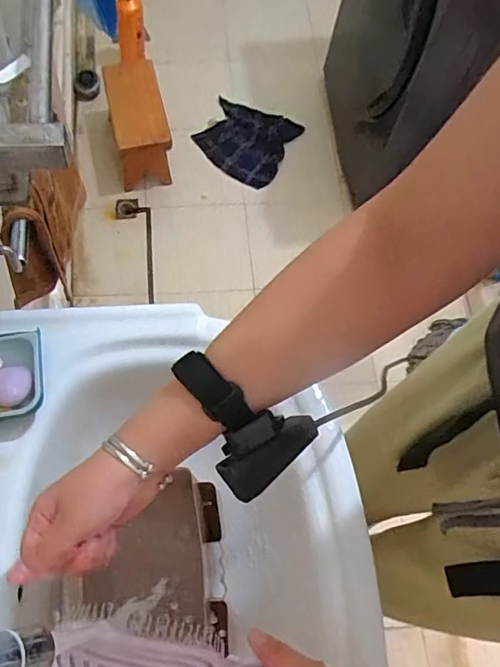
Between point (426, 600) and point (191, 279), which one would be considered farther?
point (191, 279)

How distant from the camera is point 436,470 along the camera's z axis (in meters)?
0.571

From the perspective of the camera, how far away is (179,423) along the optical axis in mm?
333

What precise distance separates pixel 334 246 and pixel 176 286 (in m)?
1.480

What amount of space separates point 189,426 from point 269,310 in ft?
0.305

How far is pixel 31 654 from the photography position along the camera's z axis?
199mm

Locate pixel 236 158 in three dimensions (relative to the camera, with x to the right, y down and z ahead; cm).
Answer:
(-6.9, -63.4, 202.6)

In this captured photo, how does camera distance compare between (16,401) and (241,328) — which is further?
(16,401)

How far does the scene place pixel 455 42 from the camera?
1.507 metres

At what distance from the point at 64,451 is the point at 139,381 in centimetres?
11.5

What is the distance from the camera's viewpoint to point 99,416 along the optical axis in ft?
1.771

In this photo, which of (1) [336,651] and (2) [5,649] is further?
(1) [336,651]

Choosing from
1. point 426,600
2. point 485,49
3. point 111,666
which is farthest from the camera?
point 485,49

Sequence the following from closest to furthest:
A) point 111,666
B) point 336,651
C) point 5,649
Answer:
point 5,649 → point 111,666 → point 336,651

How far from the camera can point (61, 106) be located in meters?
1.728

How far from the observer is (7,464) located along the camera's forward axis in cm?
45.8

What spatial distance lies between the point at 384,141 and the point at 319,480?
145.2 centimetres

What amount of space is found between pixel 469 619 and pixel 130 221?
1.678 m

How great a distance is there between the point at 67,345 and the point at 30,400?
0.086 m

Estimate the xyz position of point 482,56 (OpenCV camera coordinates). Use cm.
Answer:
(59.3, -70.8, 155.9)

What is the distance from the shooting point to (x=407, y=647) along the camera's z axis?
126.7cm

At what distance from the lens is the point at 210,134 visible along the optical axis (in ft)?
7.111

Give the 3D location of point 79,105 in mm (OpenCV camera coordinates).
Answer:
(-775, -995, 2347)
